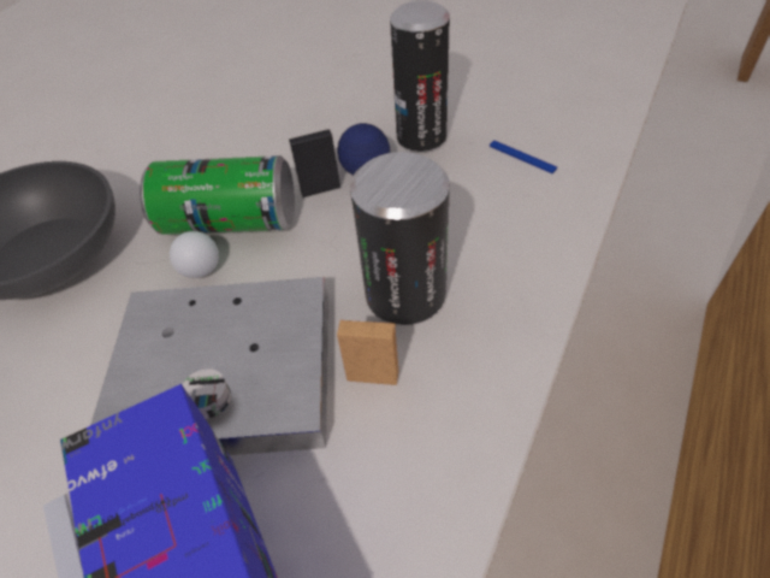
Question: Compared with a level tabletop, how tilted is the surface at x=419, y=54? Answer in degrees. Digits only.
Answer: 90

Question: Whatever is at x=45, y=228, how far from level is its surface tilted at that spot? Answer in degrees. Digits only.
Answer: 1

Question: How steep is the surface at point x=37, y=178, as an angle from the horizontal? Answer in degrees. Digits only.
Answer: 70

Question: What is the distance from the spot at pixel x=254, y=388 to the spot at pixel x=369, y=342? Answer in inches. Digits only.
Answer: 3

